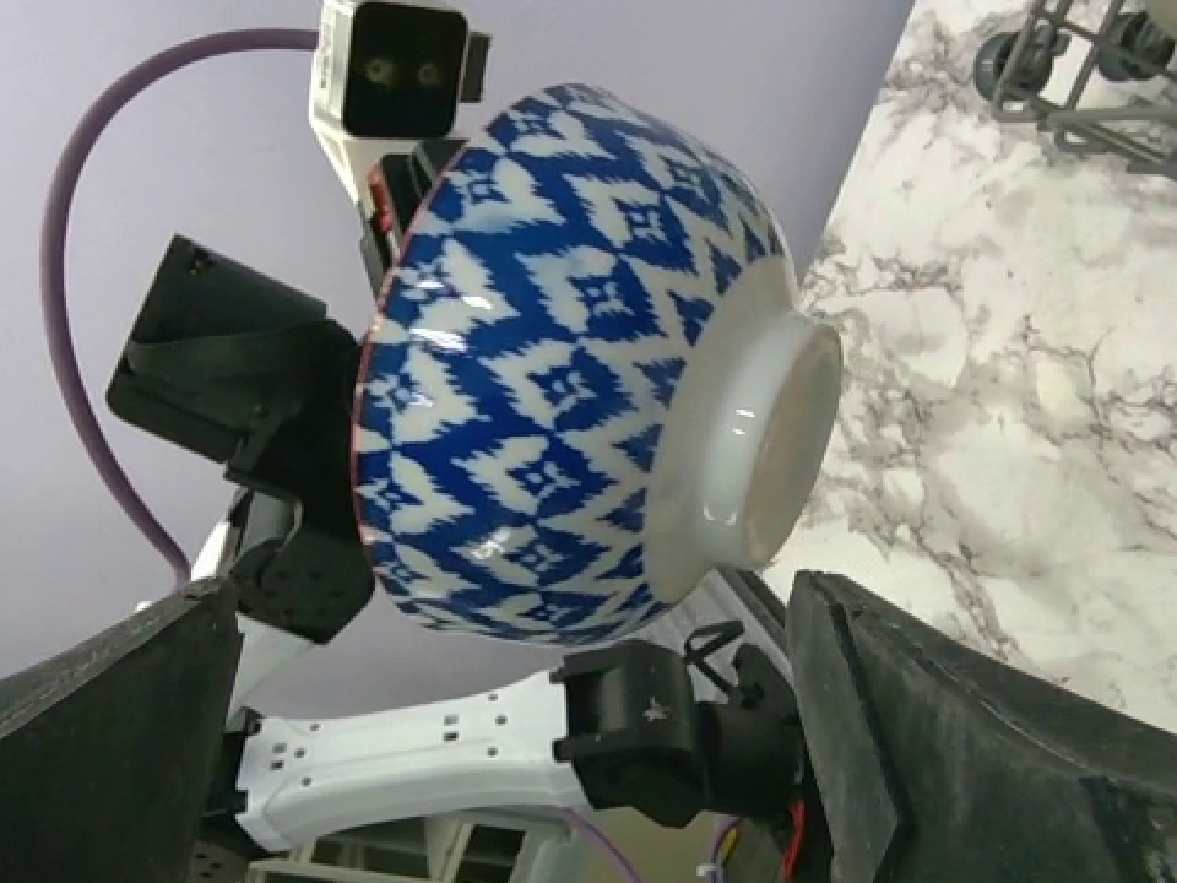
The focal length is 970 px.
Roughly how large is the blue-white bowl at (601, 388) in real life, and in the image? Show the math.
Real span ≈ 9.8 cm
Edge pixels: (474, 631), (713, 152)
Span in the image = √((713 − 474)² + (631 − 152)²) = 535 px
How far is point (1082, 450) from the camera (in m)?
0.43
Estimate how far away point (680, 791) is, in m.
0.52
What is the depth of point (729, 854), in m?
0.62
